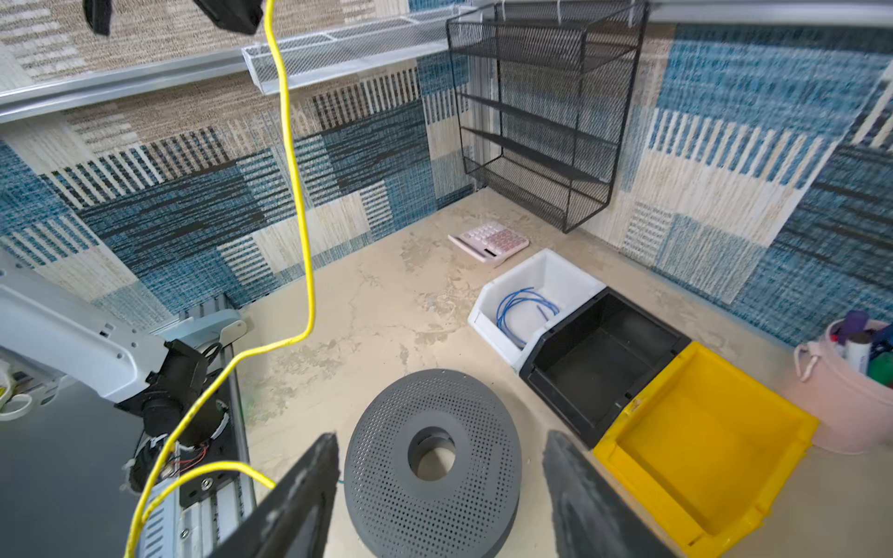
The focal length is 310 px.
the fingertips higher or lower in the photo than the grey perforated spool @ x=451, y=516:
higher
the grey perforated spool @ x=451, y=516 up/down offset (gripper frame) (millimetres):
down by 252
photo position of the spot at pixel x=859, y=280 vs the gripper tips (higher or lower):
higher
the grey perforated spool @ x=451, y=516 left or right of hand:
right
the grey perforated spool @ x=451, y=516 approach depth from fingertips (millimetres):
116
